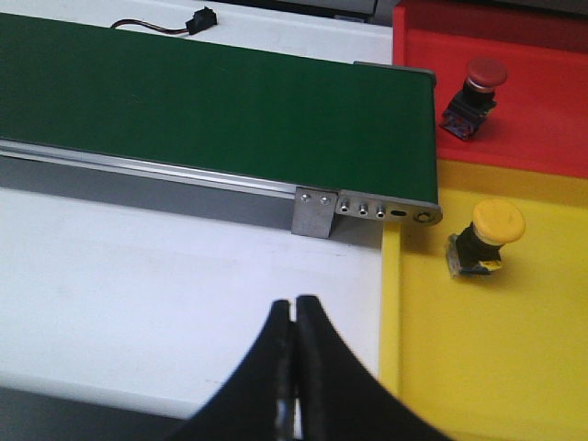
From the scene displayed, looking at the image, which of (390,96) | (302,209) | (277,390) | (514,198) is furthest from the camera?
(514,198)

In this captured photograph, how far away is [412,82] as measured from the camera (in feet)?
1.37

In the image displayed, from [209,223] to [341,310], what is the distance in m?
0.14

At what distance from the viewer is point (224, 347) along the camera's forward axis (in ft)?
1.14

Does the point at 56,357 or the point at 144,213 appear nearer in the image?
the point at 56,357

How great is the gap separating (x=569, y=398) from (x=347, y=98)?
0.954 ft

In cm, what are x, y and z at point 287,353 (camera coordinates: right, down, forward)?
(-0.1, 2.7, 8.6)

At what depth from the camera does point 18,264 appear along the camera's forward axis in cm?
37.5

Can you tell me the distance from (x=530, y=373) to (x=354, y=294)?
0.467ft

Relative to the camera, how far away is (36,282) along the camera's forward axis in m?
0.37

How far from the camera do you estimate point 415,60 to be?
0.54m

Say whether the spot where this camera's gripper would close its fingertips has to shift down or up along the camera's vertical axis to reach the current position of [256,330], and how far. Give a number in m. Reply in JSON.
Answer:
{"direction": "down", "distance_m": 0.062}

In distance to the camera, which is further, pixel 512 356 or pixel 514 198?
pixel 514 198

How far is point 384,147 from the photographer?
0.37 m

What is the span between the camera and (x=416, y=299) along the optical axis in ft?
1.23

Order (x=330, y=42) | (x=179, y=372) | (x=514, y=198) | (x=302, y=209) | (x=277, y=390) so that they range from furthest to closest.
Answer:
1. (x=330, y=42)
2. (x=514, y=198)
3. (x=302, y=209)
4. (x=179, y=372)
5. (x=277, y=390)

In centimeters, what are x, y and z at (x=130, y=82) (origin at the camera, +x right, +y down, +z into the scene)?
(-14.0, -11.1, 39.6)

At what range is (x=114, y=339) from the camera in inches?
13.58

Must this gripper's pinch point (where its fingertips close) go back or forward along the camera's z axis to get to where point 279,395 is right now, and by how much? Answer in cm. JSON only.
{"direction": "back", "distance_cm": 4.4}

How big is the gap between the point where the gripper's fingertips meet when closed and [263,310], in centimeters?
25.4

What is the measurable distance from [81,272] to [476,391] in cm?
32.1

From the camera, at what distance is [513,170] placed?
0.42m

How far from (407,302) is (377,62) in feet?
0.99

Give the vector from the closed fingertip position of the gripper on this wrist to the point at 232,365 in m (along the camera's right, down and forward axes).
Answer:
(-0.046, 0.084, 0.223)

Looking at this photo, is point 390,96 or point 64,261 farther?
point 390,96

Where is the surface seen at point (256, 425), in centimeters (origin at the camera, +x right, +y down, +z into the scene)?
(-0.5, 3.0, 6.3)

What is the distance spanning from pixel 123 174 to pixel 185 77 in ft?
0.34
